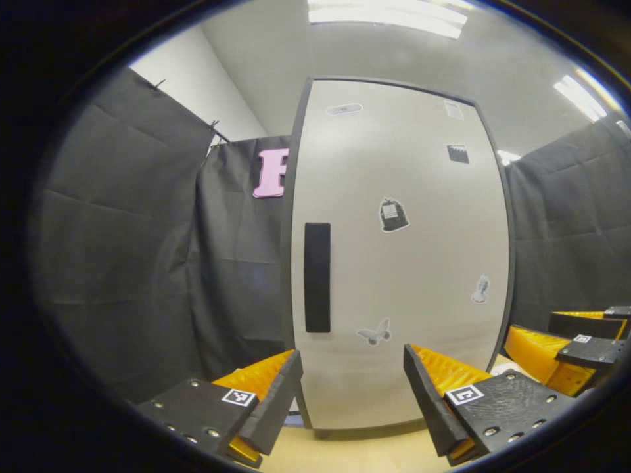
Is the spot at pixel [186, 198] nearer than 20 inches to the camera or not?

no

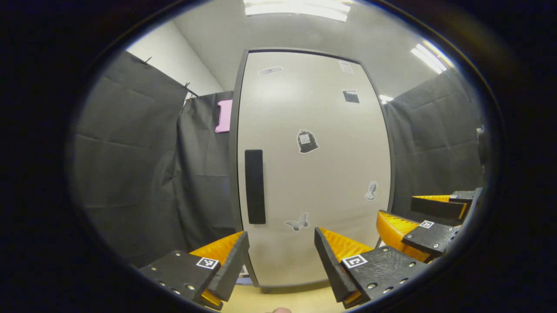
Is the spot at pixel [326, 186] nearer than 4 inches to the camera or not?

no

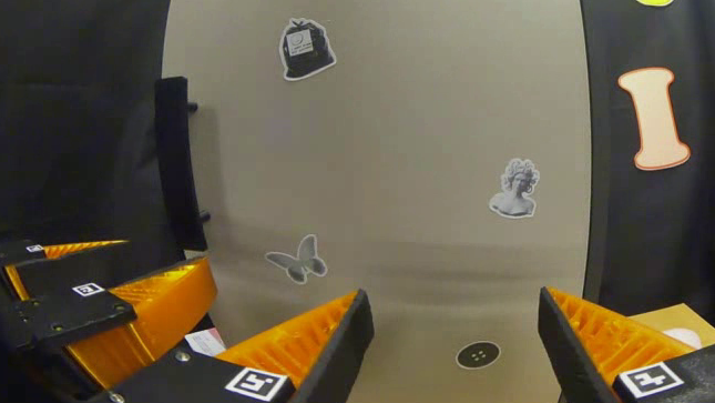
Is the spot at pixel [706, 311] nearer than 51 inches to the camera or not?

yes

